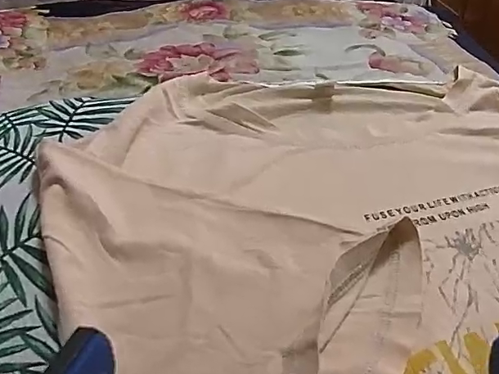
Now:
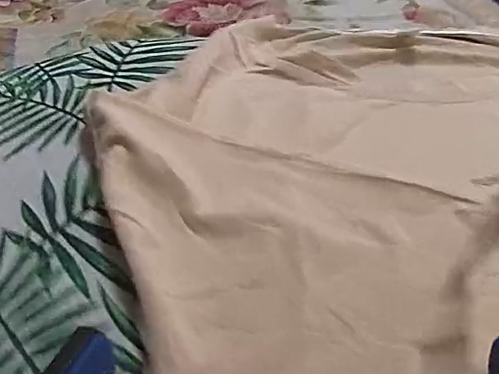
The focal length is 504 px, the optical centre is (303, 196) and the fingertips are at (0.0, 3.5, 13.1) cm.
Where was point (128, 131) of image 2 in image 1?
[66, 174]
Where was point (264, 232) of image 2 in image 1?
[168, 257]
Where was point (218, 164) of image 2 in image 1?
[139, 202]
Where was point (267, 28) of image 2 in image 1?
[199, 83]
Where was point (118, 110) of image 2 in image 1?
[60, 156]
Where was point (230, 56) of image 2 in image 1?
[163, 110]
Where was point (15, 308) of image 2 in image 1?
out of view
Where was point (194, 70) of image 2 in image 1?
[128, 123]
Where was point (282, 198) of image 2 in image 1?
[189, 231]
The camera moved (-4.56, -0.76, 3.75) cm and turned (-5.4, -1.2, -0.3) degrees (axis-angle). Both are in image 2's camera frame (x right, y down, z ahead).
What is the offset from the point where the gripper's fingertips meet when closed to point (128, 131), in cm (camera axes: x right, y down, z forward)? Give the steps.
In image 1: (66, 174)
Lens distortion: too large to triangulate
Depth by eye ~ 21.3 cm
Right of the camera ~ -7.8 cm
Down from the camera ~ -2.9 cm
From the fingertips = (right, down, depth) - fingertips = (-7.8, -2.9, 21.3) - (0.0, 3.5, 13.1) = (-7.8, -6.4, 8.2) cm
Between the fingers? no
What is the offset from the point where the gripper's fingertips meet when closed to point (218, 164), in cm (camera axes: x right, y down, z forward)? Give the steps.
In image 1: (139, 202)
Lens distortion: too large to triangulate
Depth by eye ~ 22.5 cm
Right of the camera = (x - centre x) * depth / focal length = (218 - 303) * 22.5 / 504 = -3.8 cm
Down from the camera = (y - centre y) * depth / focal length = (164 - 196) * 22.5 / 504 = -1.4 cm
From the fingertips = (right, down, depth) - fingertips = (-3.8, -1.4, 22.5) - (0.0, 3.5, 13.1) = (-3.8, -4.9, 9.4) cm
Between the fingers? no
